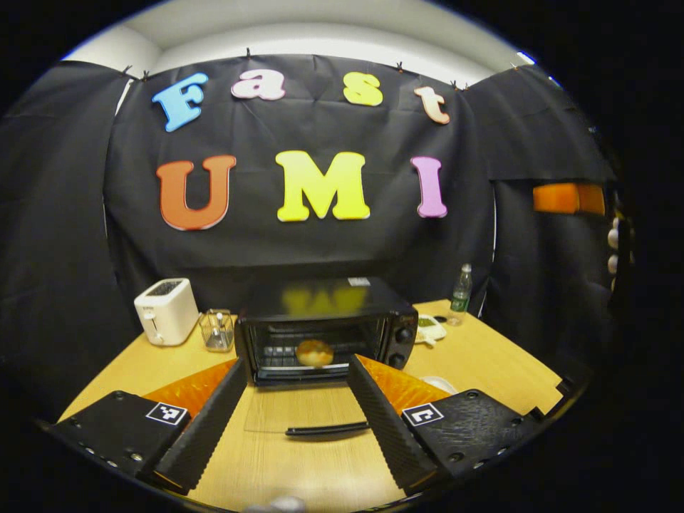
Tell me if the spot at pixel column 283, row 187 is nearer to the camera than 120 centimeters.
Yes
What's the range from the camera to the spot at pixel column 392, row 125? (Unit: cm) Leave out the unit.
76.6
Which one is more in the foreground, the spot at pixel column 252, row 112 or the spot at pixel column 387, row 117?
spot at pixel column 252, row 112
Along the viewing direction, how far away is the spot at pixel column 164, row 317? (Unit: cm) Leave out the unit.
39.9
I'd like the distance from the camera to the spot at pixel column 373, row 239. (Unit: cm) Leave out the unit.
81.1
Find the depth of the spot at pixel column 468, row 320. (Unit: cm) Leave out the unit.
64.8
